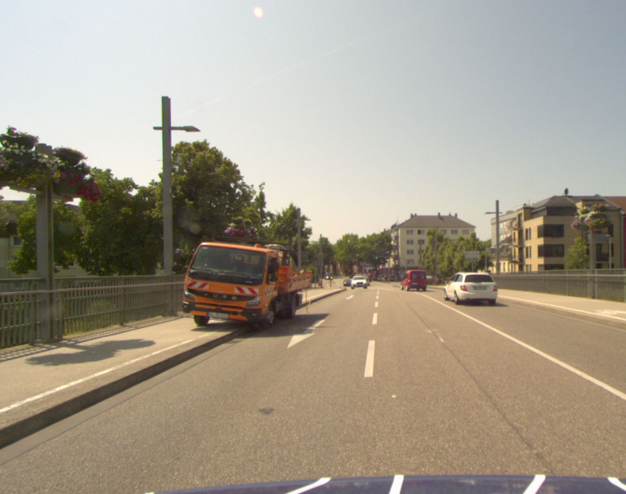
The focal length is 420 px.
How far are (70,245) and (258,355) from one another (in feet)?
145

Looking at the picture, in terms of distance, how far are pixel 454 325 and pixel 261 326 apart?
530 cm

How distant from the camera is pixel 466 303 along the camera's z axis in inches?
624

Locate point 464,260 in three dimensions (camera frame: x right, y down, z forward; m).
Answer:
(19.06, 1.63, 49.33)

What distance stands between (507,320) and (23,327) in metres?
11.9

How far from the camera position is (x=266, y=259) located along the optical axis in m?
11.0

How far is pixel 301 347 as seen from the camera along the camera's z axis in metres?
9.25

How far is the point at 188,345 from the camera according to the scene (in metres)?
9.54

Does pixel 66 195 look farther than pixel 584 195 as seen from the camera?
No

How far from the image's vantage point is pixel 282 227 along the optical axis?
46891mm

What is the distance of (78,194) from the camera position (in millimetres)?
10152

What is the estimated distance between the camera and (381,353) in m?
7.88

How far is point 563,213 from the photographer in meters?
51.9

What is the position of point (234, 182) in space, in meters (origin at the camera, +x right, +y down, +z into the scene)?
(-7.03, -6.20, 43.85)

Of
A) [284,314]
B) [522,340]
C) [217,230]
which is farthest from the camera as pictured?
[217,230]

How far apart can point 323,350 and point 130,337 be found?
5003 mm

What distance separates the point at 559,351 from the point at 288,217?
39.9 metres

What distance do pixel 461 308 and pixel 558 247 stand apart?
4334cm

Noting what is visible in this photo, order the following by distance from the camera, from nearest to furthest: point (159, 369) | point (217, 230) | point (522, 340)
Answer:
point (159, 369) < point (522, 340) < point (217, 230)

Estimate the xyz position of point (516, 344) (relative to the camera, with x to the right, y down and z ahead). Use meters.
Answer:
(4.37, 2.08, 8.16)

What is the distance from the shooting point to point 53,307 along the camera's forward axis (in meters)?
9.95

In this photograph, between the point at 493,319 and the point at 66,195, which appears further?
the point at 493,319

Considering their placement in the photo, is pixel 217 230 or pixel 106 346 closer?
pixel 106 346
